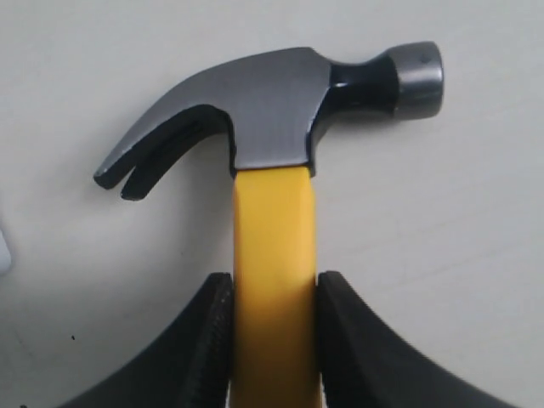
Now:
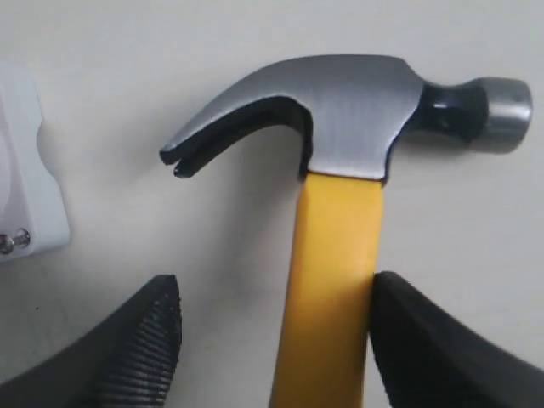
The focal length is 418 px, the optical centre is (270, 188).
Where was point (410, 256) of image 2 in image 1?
[355, 231]
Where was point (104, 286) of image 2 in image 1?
[55, 306]
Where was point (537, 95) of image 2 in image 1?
[457, 51]
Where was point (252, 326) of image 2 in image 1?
hidden
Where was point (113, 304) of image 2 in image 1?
[68, 324]
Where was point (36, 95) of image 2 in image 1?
out of view
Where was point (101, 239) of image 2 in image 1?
[45, 258]
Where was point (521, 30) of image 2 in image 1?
out of view
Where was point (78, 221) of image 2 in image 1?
[19, 243]
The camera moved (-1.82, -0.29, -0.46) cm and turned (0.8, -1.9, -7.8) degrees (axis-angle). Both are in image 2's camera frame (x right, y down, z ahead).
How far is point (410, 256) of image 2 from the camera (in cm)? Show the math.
Same point in image 1: (355, 231)
Lens distortion: small
Corrected for the turn = (355, 231) rotated by (-0.8, 1.9, 7.8) degrees = (363, 249)
Parallax in x = 363 - 410 = -47 px
Pixels from centre = 363 - 270 = 93 px
Depth = (focal length * move right - pixels from centre * move ahead) / parallax = (418 * (-1.82) - 93 * (-0.46)) / (-47) = (-760.76 - (-42.78)) / (-47) = -717.98 / (-47) = 15.3 cm
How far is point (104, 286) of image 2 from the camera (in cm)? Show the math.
Same point in image 1: (55, 306)
Lens distortion: small
Corrected for the turn = (55, 306) rotated by (-0.8, 1.9, 7.8) degrees = (57, 281)
Parallax in x = 57 - 104 = -47 px
Pixels from centre = 57 - 270 = -213 px
Depth = (focal length * move right - pixels from centre * move ahead) / parallax = (418 * (-1.82) - (-213) * (-0.46)) / (-47) = (-760.76 - 97.98) / (-47) = -858.74 / (-47) = 18.3 cm
